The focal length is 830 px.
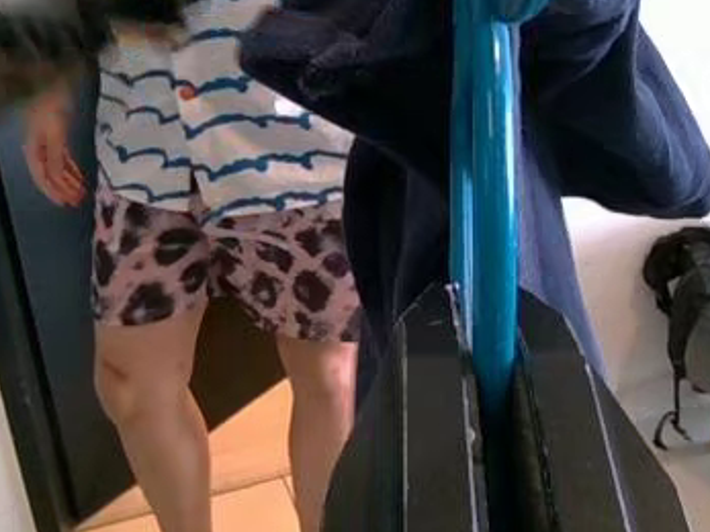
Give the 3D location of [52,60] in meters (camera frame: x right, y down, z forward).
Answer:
(-0.063, -0.043, 0.174)

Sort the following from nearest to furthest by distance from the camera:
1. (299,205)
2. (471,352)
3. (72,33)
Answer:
1. (471,352)
2. (72,33)
3. (299,205)

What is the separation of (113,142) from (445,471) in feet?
2.907

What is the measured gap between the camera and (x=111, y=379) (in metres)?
1.052

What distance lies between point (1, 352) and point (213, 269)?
0.345 meters

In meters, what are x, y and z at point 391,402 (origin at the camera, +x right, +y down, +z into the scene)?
(0.003, 0.012, 0.077)

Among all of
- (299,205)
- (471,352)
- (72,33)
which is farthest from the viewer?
(299,205)

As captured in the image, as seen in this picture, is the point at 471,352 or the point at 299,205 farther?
the point at 299,205

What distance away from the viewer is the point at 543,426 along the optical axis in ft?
0.249

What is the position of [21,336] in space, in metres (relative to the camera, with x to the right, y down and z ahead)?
(-0.456, 0.094, 1.174)

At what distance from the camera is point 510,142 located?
0.095 meters

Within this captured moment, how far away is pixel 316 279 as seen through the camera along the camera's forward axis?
3.131 ft

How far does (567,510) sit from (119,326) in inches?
38.51

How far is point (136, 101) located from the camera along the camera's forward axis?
0.867m

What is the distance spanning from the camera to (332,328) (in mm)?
987

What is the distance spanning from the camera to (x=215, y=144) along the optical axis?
0.862 m

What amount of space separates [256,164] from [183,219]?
0.126 metres

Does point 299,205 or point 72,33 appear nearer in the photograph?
point 72,33

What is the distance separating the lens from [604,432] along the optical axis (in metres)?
0.076

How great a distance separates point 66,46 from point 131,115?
2.385ft

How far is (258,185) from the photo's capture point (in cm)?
88.5
